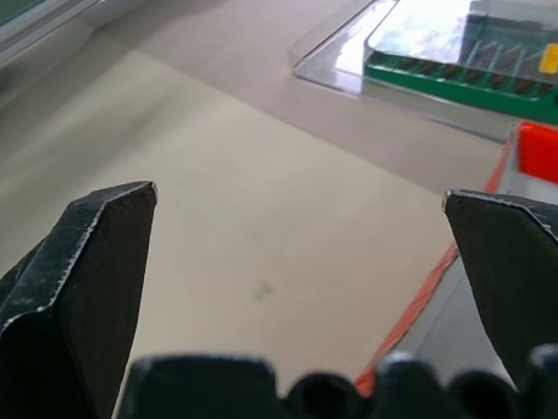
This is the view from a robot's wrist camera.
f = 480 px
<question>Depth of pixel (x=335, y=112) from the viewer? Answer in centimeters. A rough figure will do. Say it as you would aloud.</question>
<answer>Thirty-four centimetres.</answer>
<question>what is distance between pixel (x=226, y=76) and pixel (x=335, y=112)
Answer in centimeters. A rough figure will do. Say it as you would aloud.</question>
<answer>Ten centimetres.</answer>
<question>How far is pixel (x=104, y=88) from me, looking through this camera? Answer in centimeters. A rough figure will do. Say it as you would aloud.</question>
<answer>Thirty-nine centimetres.</answer>
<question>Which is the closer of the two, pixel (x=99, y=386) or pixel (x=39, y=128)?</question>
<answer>Pixel (x=99, y=386).</answer>
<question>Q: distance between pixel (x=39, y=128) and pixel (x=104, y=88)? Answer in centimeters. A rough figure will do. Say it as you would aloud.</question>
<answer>Six centimetres.</answer>
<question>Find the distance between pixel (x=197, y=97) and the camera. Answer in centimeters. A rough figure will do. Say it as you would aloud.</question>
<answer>Thirty-seven centimetres.</answer>
